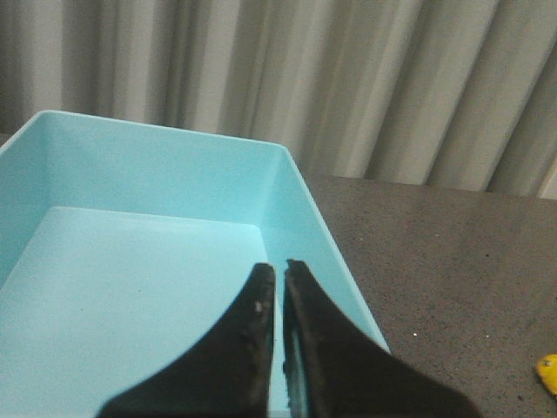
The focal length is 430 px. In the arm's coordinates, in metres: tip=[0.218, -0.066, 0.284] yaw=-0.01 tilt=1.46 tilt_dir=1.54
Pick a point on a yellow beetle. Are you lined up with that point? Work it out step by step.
Yellow beetle: pixel (546, 367)
Going straight down, the gripper lands: below the image
Error right in the image ≈ 0.286 m
Error up in the image ≈ 0.175 m
Image right, in the arm's axes = (cos(yaw), sin(yaw)) = (cos(-0.01), sin(-0.01)) = (1.000, -0.010)
Image up, in the arm's axes = (-sin(yaw), cos(yaw)) = (0.010, 1.000)
Move = error right * image right + error up * image up = 0.286 * (1.000, -0.010) + 0.175 * (0.010, 1.000) = (0.288, 0.172) m
New position = tip + move = (0.218, -0.066) + (0.288, 0.172) = (0.506, 0.106) m
Length of the move = sqrt(0.288^2 + 0.172^2) = 0.335 m
Lined up (within 0.02 m)? 0.335 >= 0.02, so no
